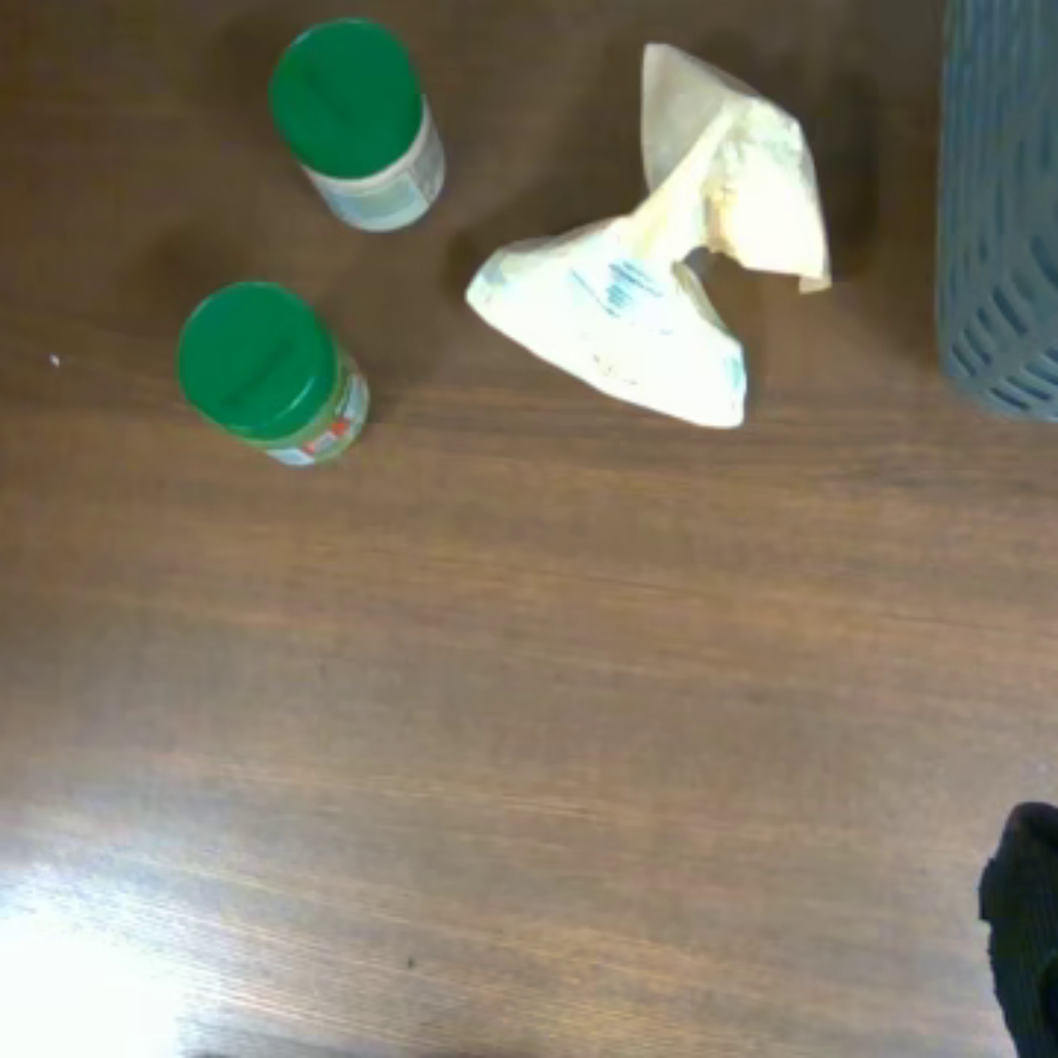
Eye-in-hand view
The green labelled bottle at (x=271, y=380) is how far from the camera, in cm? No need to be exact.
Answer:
41 cm
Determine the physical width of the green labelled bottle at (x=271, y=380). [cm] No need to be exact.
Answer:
6 cm
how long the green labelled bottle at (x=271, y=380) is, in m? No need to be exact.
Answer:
0.09 m
